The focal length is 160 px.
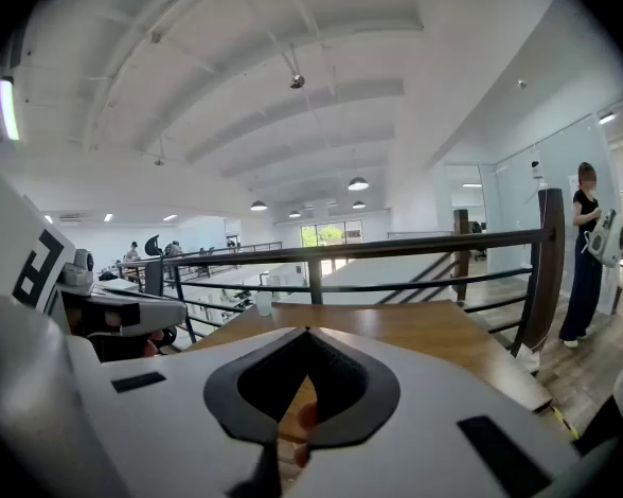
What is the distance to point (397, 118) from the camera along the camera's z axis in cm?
260.4

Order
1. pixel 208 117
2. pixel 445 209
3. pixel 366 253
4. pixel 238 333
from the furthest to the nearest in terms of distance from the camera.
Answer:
pixel 445 209 > pixel 208 117 > pixel 366 253 > pixel 238 333

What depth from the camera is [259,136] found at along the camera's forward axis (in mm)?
2960

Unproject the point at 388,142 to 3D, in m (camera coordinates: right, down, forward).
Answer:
(1.933, -2.674, 3.350)

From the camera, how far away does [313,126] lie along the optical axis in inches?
115.85

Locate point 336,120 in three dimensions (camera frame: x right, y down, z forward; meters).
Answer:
(0.527, -2.718, 2.812)

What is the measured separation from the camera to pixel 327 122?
285.9cm

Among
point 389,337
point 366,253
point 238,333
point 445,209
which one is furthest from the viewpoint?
point 445,209

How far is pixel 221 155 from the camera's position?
323.6 cm

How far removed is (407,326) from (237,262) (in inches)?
39.05

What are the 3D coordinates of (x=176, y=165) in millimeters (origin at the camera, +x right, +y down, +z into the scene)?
(-3208, -1969, 2859)

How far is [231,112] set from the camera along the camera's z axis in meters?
2.202

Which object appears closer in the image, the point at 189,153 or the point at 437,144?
the point at 437,144

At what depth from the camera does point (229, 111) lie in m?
2.166

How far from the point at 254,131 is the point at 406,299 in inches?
162.81

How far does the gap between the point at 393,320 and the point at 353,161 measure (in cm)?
454.8

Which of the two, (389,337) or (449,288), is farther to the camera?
(449,288)

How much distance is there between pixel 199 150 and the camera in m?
2.822

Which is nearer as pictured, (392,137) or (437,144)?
(437,144)

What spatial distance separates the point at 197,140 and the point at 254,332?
12.729ft

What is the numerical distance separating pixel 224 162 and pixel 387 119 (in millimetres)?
4023

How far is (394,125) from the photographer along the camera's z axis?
2.876 m

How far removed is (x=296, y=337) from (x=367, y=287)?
778mm
